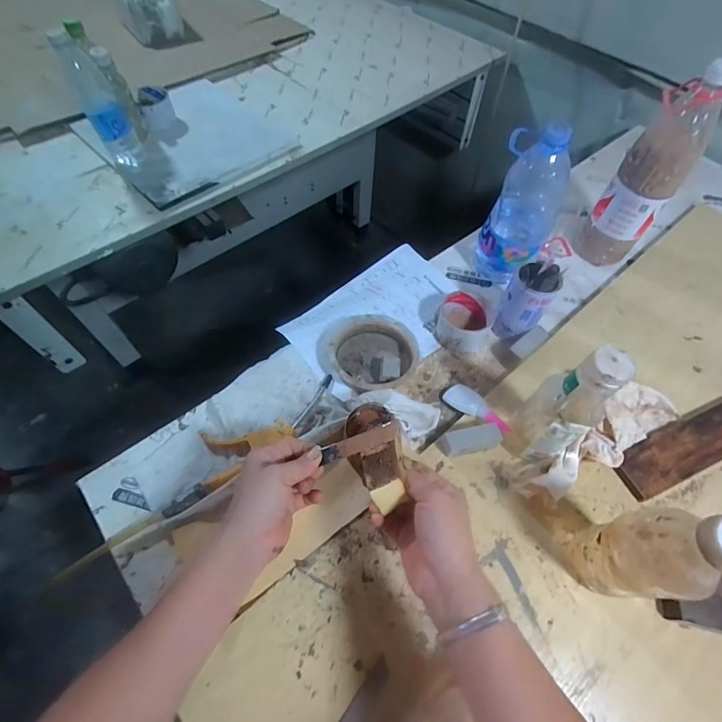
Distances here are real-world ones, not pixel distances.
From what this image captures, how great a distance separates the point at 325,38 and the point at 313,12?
190 mm

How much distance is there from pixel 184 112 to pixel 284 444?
2.730 feet

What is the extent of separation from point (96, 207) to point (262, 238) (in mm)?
901

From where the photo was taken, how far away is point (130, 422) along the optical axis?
150.4 centimetres

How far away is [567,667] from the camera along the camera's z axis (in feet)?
1.362

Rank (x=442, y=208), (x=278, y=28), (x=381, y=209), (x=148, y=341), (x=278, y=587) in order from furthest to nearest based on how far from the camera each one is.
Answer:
(x=381, y=209)
(x=442, y=208)
(x=148, y=341)
(x=278, y=28)
(x=278, y=587)

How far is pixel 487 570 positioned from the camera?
17.92 inches

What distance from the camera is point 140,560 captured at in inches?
18.39

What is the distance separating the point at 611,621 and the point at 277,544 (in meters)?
0.377

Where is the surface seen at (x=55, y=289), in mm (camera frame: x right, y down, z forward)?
(-755, -177, 993)

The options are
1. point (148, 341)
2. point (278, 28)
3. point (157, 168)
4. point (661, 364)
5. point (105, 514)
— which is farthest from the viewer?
point (148, 341)

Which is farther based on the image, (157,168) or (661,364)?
(157,168)

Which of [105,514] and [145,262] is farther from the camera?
[145,262]

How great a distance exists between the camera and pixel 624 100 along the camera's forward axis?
1.023 meters

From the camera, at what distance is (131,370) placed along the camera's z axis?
1445 millimetres

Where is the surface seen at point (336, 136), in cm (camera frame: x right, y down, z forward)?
(-5.5, -50.8, 91.1)

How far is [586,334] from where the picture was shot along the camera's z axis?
0.640 meters

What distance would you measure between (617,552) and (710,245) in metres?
0.660

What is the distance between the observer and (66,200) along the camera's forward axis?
0.726 metres

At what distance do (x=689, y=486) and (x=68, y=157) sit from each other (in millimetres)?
1173

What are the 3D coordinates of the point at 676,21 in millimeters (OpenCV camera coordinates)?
(682, -734, 869)

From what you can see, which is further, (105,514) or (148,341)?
(148,341)

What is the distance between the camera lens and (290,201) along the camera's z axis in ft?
4.847
